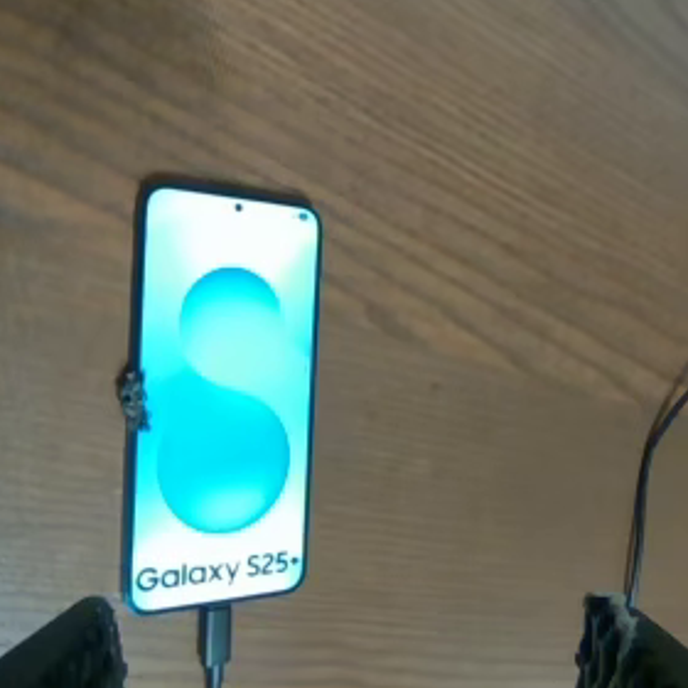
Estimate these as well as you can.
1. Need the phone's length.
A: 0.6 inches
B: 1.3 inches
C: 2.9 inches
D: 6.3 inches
D
